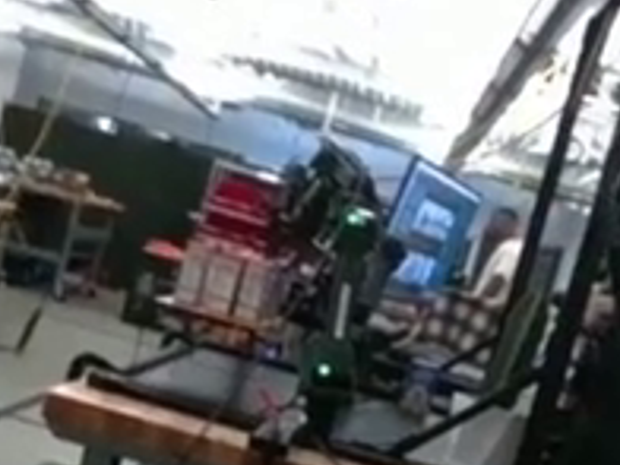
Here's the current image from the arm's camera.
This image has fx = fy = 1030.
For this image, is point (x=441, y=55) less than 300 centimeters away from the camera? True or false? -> false
